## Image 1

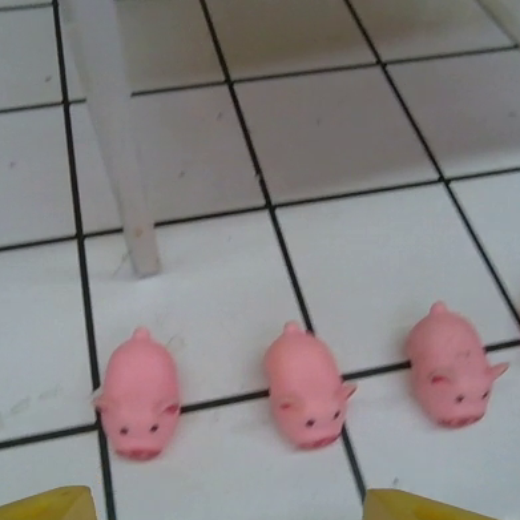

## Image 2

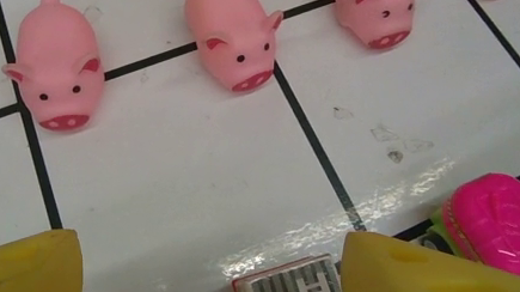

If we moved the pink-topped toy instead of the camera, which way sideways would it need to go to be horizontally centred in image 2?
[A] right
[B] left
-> [A] right
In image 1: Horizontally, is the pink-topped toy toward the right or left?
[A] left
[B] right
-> [A] left
